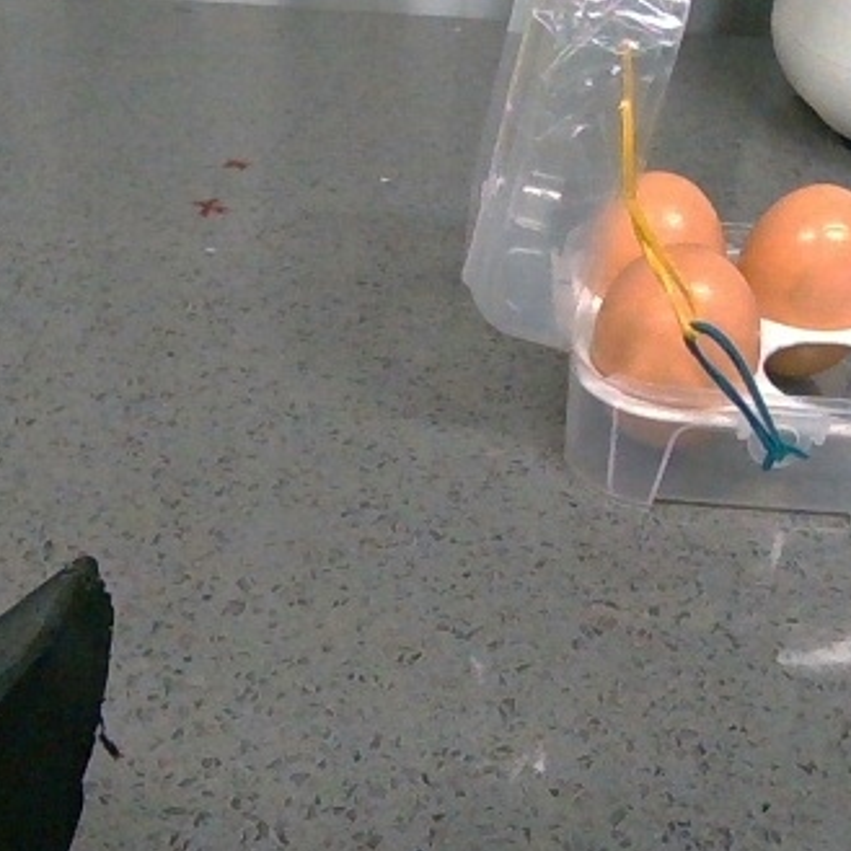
- Are you pointing at the egg at column 816, row 254 closely enough that the miss is under 5cm? Return a boolean.
- false
- Quick check: fingertips to the egg at column 816, row 254, along the approach axis, how far? Reply in plain English.
- In the gripper's forward direction, the gap from the tips to the egg at column 816, row 254 measures 19cm.
